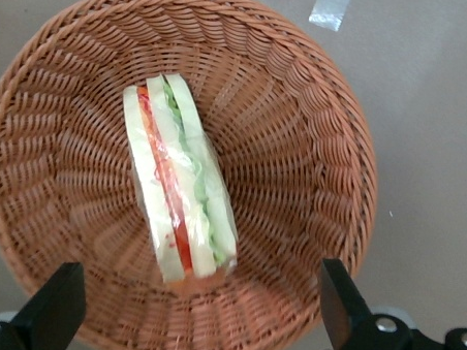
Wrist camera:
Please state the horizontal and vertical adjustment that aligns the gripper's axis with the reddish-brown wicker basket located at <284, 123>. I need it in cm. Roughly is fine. 6 cm to the right / 2 cm up
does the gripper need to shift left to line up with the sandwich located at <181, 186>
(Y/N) Y
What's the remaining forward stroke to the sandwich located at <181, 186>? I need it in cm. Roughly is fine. 8 cm
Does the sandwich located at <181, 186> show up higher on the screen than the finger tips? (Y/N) Y
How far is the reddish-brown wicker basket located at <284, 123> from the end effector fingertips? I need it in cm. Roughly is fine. 18 cm
